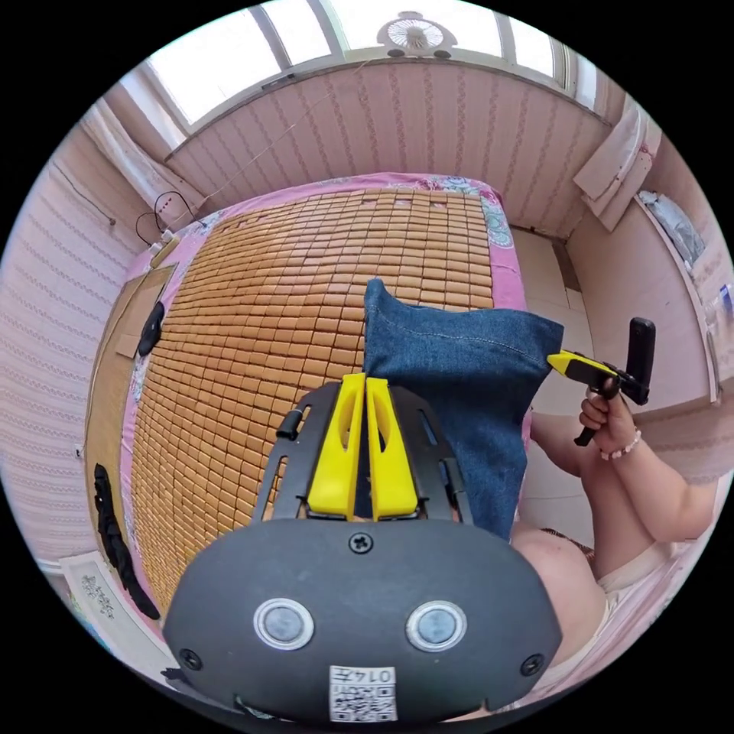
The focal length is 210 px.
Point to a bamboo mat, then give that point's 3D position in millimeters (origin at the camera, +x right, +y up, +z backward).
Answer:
(267,305), at (-224, 144, -414)

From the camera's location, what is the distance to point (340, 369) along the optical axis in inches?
13.91

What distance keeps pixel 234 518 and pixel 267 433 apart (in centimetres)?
18.9

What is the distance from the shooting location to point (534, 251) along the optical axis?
1032 mm

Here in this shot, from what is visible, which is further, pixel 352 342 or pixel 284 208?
pixel 284 208

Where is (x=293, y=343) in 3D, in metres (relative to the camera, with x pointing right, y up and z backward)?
(-0.146, 0.055, -0.384)

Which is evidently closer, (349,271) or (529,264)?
(349,271)

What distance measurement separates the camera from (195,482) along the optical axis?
13.17 inches

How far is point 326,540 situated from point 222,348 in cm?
49.0

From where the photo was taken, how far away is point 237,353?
1.297ft

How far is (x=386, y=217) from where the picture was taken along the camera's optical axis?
412 millimetres

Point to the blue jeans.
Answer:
[458,368]

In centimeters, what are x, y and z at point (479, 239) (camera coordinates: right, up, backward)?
(23.1, 28.6, -37.5)

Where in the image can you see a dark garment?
[115,526]

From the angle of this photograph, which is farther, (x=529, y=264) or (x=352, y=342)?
(x=529, y=264)

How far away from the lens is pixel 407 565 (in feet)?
0.132

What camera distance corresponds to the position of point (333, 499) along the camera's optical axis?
62 mm

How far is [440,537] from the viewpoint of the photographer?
0.046 metres

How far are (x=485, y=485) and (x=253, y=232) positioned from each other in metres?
0.810

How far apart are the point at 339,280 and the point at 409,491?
0.403 metres
